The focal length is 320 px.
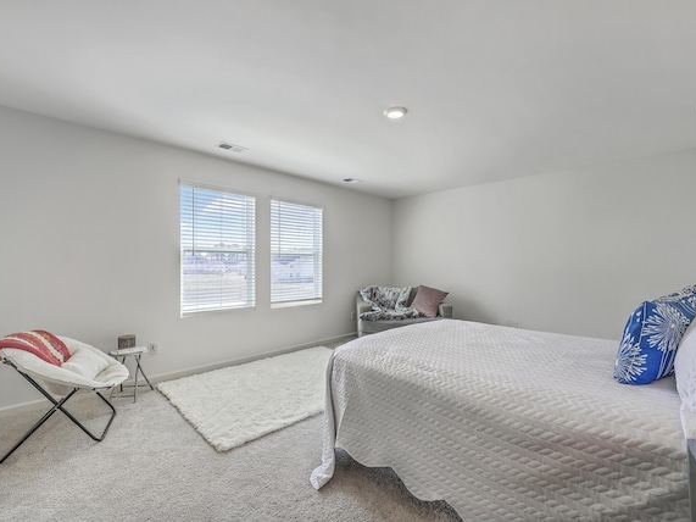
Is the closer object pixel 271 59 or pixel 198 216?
pixel 271 59

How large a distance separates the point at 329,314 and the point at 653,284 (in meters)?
3.95

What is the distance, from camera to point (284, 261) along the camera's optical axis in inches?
176

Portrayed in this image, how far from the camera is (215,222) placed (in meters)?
3.76

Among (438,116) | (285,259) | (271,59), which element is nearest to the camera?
(271,59)

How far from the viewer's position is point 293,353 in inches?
171

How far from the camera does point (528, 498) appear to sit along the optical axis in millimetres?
1219

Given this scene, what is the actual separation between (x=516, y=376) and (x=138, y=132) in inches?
143

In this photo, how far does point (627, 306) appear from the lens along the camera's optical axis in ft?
12.5

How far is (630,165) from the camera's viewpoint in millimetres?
3768

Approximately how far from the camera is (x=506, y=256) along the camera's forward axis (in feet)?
15.4

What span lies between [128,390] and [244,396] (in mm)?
1180

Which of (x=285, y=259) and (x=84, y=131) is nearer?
(x=84, y=131)

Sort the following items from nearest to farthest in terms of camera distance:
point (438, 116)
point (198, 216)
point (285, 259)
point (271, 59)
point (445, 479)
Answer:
point (445, 479) < point (271, 59) < point (438, 116) < point (198, 216) < point (285, 259)

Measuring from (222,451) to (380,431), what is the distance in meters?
1.10

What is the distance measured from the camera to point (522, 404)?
1.30 metres

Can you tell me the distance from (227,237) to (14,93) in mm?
2078

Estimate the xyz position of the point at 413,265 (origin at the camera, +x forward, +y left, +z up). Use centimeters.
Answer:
(576, -116, -8)

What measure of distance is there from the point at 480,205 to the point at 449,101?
9.20 feet

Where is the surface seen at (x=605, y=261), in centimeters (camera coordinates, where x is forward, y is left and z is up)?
(393, -306, -1)

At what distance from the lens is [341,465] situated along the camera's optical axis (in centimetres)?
196

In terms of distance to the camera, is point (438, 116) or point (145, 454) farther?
point (438, 116)

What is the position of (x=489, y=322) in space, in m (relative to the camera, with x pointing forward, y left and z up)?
(4.83, -2.09, -0.91)
